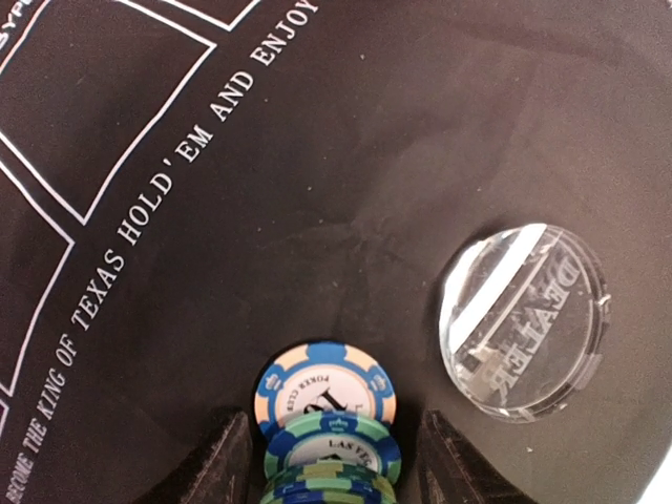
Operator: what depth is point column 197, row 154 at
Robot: ~96 mm
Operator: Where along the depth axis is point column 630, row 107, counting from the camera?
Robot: ~105 mm
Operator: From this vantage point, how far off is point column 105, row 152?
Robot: ~95 mm
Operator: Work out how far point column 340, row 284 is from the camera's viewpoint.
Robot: ~97 mm
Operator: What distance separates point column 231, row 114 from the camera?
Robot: ~97 mm
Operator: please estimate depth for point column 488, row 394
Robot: ~92 mm
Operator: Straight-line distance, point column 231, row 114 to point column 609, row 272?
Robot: ~136 mm
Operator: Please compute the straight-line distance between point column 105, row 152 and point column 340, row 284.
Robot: ~84 mm
